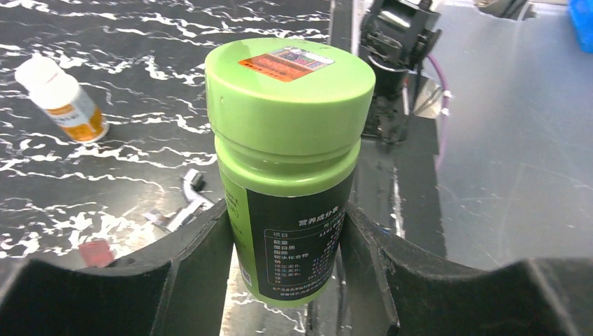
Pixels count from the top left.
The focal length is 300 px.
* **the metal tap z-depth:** 35.3 centimeters
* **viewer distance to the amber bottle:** 34.7 centimeters
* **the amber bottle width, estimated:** 5.1 centimeters
